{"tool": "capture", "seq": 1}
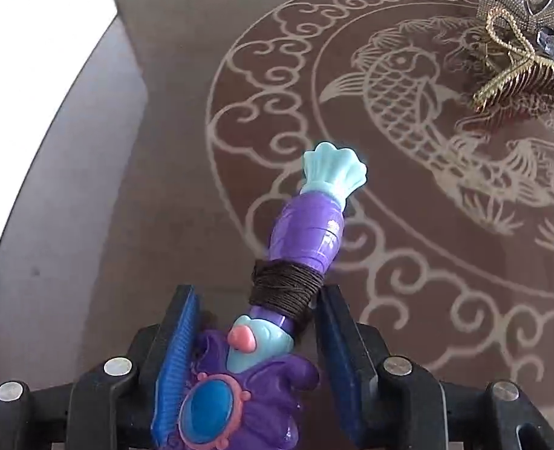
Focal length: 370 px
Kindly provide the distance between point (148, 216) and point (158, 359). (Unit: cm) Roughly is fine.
9
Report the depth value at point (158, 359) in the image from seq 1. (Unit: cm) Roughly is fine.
8
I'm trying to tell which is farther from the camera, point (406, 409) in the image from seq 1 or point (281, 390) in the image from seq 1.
point (281, 390) in the image from seq 1
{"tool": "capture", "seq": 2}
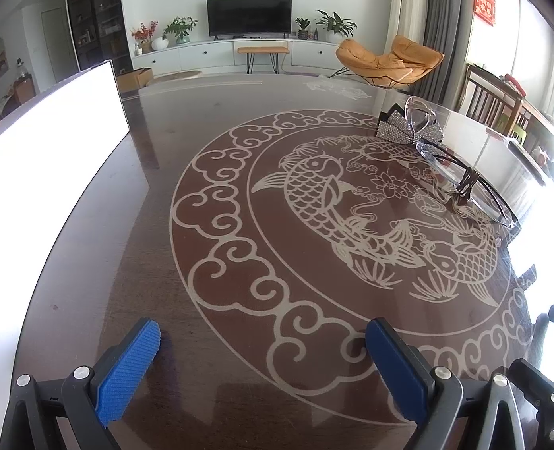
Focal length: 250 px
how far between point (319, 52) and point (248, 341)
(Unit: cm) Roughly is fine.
277
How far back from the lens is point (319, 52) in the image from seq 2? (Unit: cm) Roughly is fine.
208
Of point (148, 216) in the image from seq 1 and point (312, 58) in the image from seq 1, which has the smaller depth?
point (148, 216) in the image from seq 1
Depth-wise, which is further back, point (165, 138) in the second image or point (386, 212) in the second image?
point (165, 138) in the second image
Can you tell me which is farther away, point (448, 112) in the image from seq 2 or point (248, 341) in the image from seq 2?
point (448, 112) in the image from seq 2
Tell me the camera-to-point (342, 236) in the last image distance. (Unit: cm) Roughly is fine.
16
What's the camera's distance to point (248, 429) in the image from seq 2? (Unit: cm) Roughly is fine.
8
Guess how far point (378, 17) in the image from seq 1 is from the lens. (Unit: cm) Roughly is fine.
23
